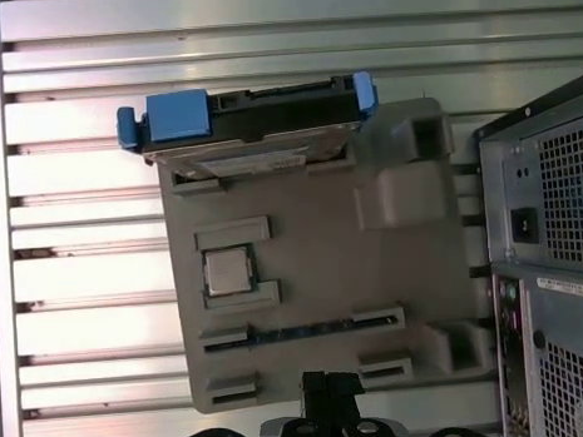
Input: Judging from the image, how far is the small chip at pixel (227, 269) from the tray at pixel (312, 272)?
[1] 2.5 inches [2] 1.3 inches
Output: [1] 2.5 inches
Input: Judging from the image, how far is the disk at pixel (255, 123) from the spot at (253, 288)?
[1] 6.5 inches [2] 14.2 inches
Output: [1] 6.5 inches
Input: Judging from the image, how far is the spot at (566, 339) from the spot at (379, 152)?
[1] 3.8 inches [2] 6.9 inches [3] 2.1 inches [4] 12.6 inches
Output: [2] 6.9 inches
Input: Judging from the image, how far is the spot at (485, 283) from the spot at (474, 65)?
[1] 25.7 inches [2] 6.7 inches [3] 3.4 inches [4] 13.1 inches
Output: [2] 6.7 inches
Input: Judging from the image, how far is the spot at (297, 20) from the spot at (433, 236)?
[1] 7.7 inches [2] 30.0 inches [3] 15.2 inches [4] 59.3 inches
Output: [1] 7.7 inches
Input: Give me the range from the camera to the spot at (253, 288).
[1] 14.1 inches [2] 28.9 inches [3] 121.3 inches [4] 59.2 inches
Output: [1] 14.1 inches
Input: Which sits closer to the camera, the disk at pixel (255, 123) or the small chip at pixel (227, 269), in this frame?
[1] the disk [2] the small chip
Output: [1] the disk
